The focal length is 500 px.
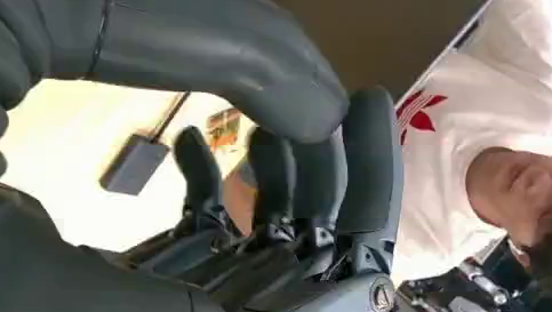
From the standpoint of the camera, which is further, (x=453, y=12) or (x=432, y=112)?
(x=432, y=112)

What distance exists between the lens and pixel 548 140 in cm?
83.9

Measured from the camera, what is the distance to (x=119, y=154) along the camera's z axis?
1.831ft

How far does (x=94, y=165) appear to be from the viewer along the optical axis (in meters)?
0.54

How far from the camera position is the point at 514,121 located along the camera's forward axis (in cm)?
82.5

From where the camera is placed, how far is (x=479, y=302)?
158.29 inches

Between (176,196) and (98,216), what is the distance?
0.368 ft

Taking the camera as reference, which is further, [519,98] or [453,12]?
[519,98]

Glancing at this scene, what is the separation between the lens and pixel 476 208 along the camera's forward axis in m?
0.76

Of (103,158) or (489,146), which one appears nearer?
(103,158)

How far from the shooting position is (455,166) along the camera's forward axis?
2.625ft

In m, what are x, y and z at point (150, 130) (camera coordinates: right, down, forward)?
(-0.135, -0.027, 0.572)

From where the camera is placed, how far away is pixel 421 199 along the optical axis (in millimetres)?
827

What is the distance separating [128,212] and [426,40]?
429mm

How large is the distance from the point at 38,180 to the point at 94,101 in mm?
94

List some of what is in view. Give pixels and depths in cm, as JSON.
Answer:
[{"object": "dark box", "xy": [136, 166], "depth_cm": 56.6}]

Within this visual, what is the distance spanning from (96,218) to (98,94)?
6.98 inches

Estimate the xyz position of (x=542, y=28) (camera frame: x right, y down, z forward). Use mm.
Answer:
(503, -244, 884)
